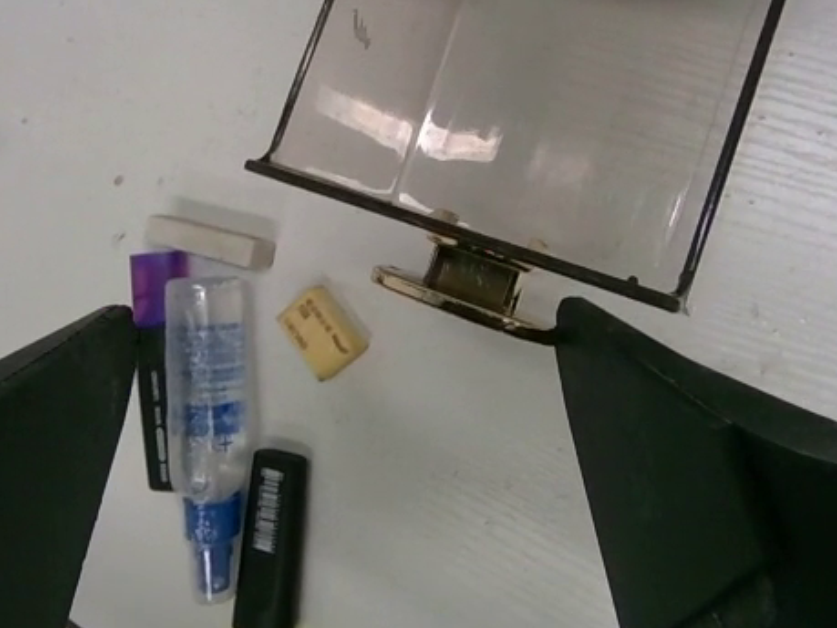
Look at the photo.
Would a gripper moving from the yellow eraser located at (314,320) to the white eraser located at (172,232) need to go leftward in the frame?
yes
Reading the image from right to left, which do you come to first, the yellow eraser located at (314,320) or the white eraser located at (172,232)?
the yellow eraser
